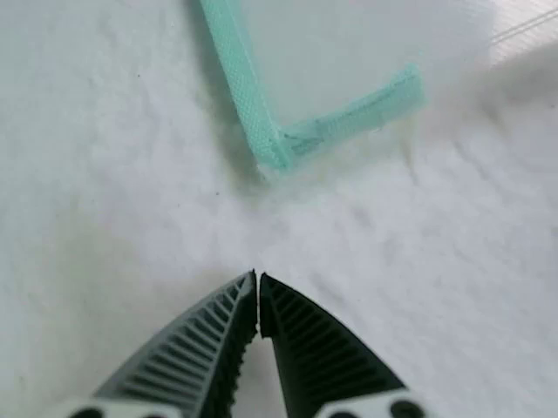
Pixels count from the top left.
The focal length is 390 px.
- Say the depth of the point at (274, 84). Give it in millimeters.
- around 158 mm
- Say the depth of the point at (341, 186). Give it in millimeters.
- around 146 mm
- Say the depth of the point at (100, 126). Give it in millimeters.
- around 172 mm
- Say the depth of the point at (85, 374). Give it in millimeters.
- around 157 mm
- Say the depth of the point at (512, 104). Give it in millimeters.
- around 139 mm
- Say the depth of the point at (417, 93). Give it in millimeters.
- around 143 mm
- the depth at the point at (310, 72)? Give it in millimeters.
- around 156 mm
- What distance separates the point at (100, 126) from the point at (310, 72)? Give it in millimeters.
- around 93 mm
